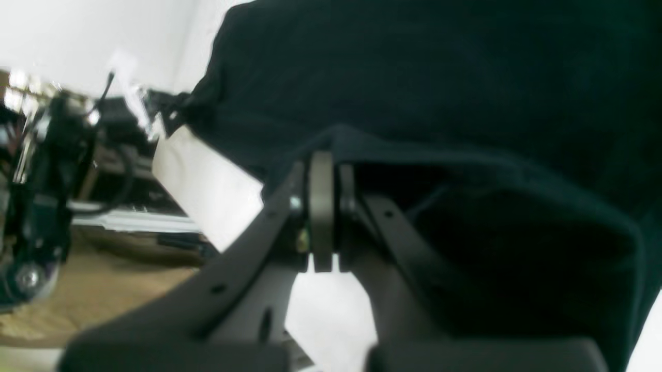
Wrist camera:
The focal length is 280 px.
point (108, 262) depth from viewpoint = 77 centimetres
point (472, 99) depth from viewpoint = 19 centimetres
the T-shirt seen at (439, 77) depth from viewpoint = 21 centimetres
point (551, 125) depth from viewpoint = 17 centimetres
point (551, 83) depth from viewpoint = 17 centimetres
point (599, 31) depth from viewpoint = 16 centimetres
